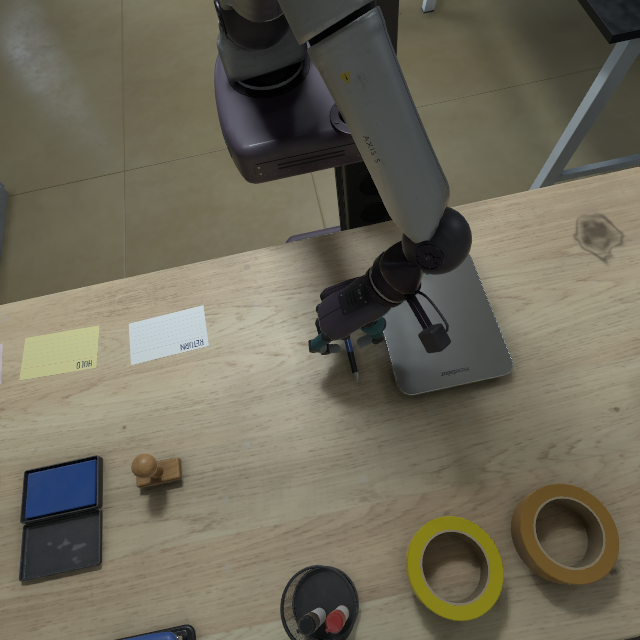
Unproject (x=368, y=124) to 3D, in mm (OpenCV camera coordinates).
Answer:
(46, -186, 478)

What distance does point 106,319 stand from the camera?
841 mm

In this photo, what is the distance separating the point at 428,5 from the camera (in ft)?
8.07

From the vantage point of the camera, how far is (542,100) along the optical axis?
2154mm

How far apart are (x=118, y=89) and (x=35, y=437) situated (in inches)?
87.43

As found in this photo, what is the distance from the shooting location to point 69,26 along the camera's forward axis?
9.001 feet

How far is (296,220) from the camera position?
199.8 centimetres

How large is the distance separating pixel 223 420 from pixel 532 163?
1.78m

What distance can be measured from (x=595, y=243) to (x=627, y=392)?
0.823ft

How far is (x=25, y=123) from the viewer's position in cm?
242.1

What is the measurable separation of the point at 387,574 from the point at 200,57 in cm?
258.2

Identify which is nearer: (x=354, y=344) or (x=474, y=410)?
(x=474, y=410)

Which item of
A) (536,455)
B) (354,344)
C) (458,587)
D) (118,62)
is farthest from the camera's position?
(118,62)

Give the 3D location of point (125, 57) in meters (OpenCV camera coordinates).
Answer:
(-0.996, -1.344, 2.573)

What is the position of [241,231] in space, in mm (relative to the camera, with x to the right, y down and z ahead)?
(-312, -352, 2001)

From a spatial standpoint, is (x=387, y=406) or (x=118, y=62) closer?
(x=387, y=406)

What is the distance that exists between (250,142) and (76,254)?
1.54 metres

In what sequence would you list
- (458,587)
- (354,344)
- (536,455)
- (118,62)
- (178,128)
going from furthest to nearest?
(118,62)
(178,128)
(354,344)
(536,455)
(458,587)

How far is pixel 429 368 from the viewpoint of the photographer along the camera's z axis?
2.388 ft

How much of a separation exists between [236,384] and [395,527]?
0.30 m

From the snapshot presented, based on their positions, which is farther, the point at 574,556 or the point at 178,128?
the point at 178,128

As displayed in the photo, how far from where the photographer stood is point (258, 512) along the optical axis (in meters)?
0.68

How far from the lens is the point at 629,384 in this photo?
0.71 metres
